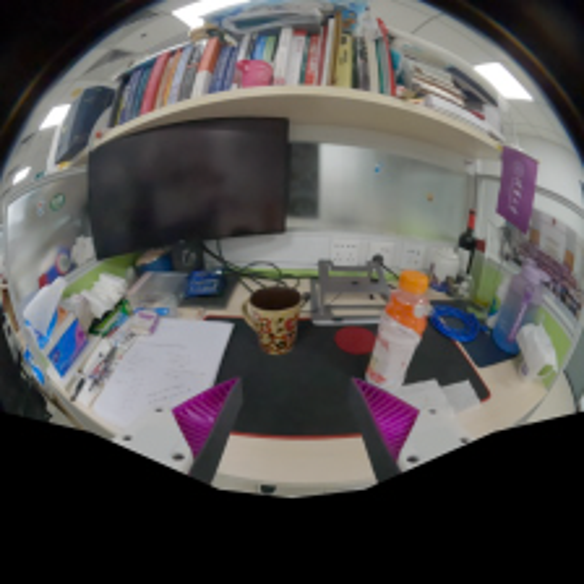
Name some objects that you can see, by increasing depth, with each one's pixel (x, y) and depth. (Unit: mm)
plastic bottle with orange cap: [402, 327], 256 mm
black desk mat: [301, 392], 339 mm
patterned mug: [272, 314], 354 mm
white paper sheet: [181, 361], 373 mm
black computer monitor: [165, 186], 449 mm
red round coaster: [353, 340], 450 mm
blue cable coil: [439, 311], 525 mm

